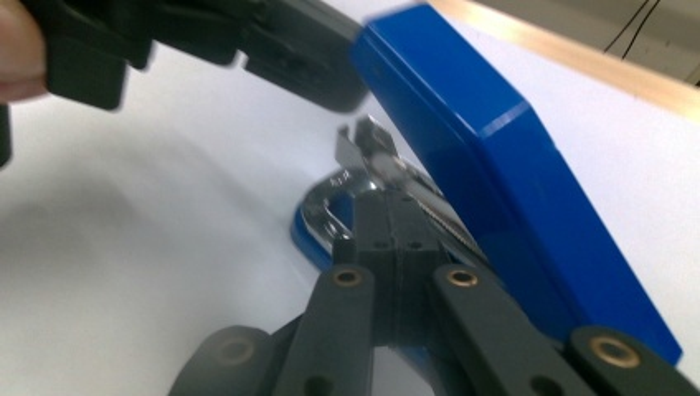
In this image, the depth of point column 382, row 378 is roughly 10.9 centimeters.
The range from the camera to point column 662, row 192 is 16.9 centimeters.
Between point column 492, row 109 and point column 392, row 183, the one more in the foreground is point column 492, row 109.
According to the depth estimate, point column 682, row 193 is 16.9 centimeters from the camera.
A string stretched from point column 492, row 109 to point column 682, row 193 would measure 15.3 centimeters.
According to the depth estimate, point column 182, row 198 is 15.3 centimeters from the camera.
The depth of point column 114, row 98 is 9.4 centimeters.
